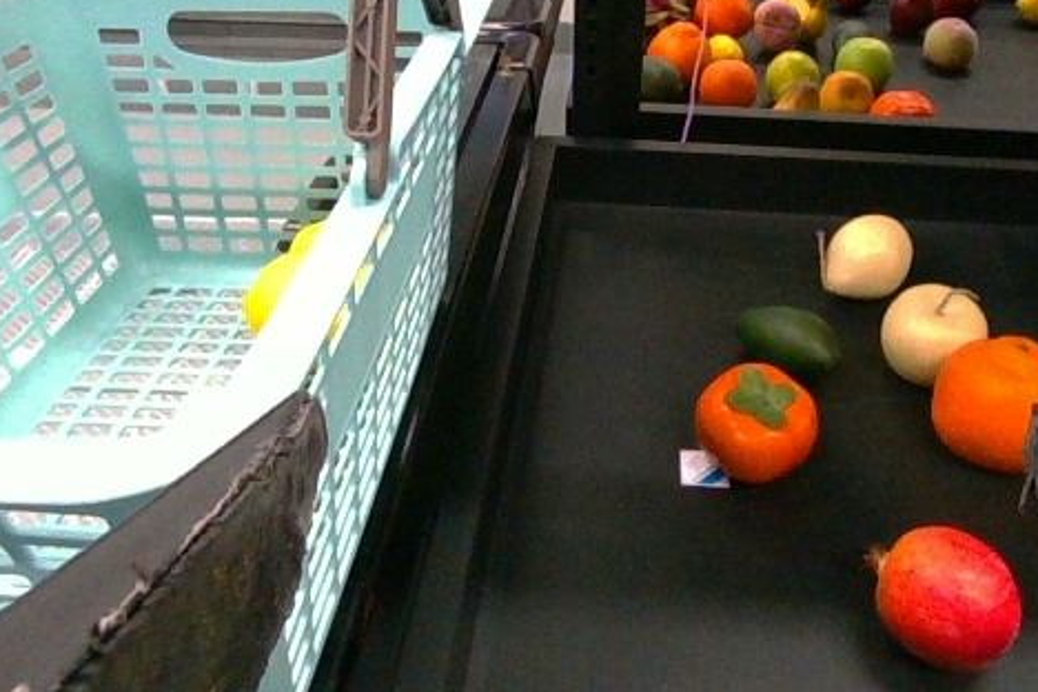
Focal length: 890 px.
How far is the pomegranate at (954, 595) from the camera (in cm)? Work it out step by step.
Real span ≈ 7.6 cm
Edge pixels: (886, 626), (1010, 571)
Apparent span = √((1010 - 886)² + (626 - 571)²) = 136 px
Depth = focal length · real span / apparent span = 890 · 7.6 / 136 = 49.7 cm
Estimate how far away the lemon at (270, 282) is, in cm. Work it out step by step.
Real span ≈ 4.1 cm
Edge pixels: (247, 321), (288, 253)
Apparent span = √((288 - 247)² + (321 - 253)²) = 79 px
Depth = focal length · real span / apparent span = 890 · 4.1 / 79 = 46.2 cm
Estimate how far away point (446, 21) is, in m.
0.39
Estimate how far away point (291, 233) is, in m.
0.56
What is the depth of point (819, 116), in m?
1.05
